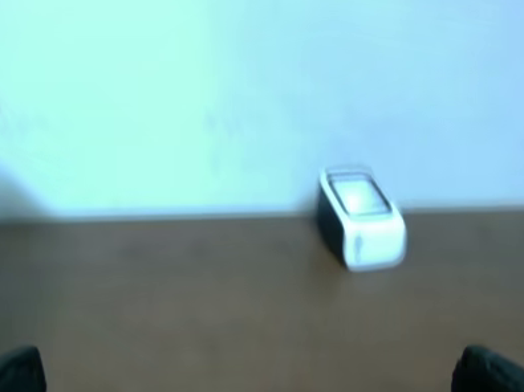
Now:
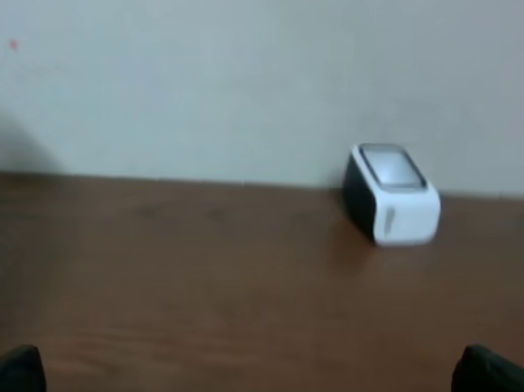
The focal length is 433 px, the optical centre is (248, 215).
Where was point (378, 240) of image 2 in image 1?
[350, 266]
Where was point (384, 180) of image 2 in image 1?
[351, 210]
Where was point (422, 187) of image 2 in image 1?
[387, 212]
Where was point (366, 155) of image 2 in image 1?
[334, 185]
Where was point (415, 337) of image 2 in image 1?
[379, 358]
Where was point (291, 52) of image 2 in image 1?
[262, 89]
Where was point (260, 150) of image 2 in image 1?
[238, 180]
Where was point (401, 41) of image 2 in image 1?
[365, 76]
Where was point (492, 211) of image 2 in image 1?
[460, 230]
